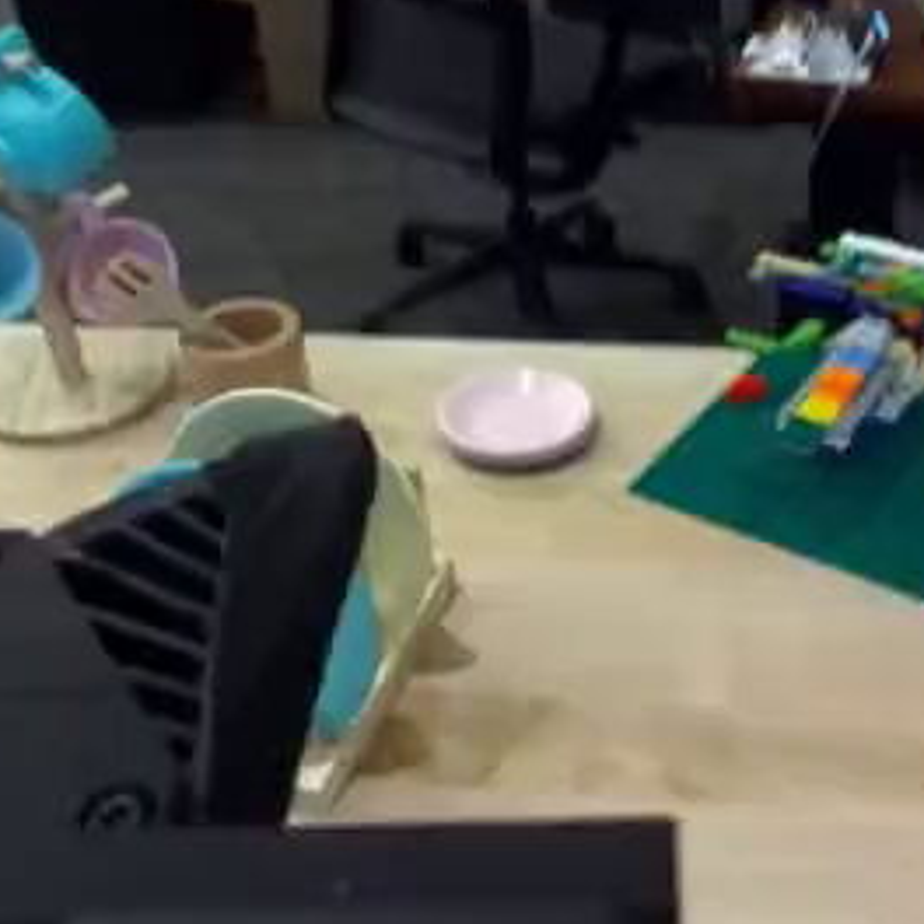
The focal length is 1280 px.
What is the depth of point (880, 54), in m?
1.467
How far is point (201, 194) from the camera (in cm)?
298.9
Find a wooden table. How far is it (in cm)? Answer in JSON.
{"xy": [677, 677], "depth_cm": 51.2}
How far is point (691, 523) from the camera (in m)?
0.595
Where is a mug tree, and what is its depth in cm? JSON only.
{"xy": [50, 225], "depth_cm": 62.8}
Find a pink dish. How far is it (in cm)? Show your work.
Position in the image: (519, 414)
Opposite edges: (439, 420), (596, 420)
Size in the image = 596 − 439 = 157 px
Physical size ≈ 8.0 cm
Depth = focal length × physical size ÷ size in the image = 1280 × 8.0 ÷ 157 = 65.2 cm
